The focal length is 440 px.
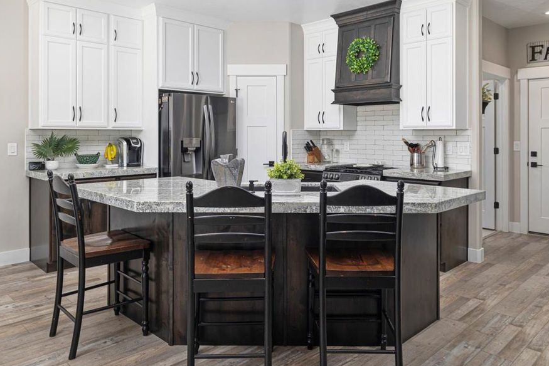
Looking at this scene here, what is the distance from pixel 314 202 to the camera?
2.18 m

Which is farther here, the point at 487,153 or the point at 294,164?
the point at 487,153

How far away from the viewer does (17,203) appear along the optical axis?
14.5 feet

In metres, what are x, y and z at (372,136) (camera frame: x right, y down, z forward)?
(1.19, -0.56, 5.39)

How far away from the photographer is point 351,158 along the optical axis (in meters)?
5.63

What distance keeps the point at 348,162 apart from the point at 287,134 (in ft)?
2.85

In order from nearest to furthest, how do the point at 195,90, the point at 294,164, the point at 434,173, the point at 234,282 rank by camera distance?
the point at 234,282
the point at 294,164
the point at 434,173
the point at 195,90

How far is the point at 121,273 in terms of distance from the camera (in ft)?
9.36

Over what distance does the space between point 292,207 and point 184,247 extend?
2.44 feet

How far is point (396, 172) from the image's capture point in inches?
172

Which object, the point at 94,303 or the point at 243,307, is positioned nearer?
the point at 243,307

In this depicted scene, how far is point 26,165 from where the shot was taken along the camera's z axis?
4.40 m

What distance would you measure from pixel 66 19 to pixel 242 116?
213cm

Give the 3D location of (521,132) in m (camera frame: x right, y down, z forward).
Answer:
(3.18, -0.65, 5.68)

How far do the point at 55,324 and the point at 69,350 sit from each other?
26 cm

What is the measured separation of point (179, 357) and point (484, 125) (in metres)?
5.18

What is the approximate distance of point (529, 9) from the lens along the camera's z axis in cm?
478

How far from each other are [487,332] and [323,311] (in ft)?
4.54

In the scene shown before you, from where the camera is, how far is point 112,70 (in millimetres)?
4665

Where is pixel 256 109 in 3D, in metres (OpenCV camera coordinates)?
(-0.21, -0.90, 5.43)

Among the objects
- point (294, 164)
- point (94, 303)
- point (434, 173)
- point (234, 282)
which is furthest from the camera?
point (434, 173)

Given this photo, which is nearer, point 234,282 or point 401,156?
point 234,282

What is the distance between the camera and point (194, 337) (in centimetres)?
213
